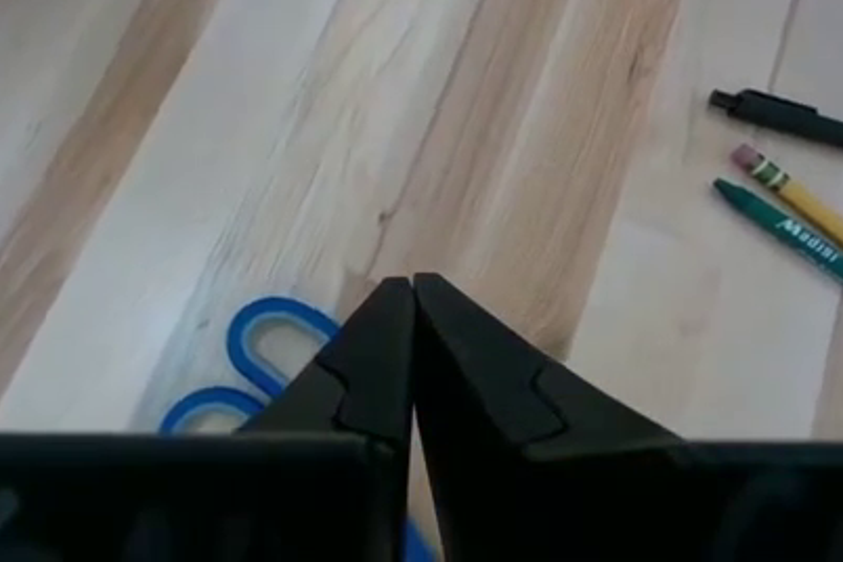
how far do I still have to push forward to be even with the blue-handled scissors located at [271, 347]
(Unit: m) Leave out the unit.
0.11
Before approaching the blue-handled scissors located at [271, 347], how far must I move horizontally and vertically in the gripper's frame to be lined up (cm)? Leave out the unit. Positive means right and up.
[-4, -8]
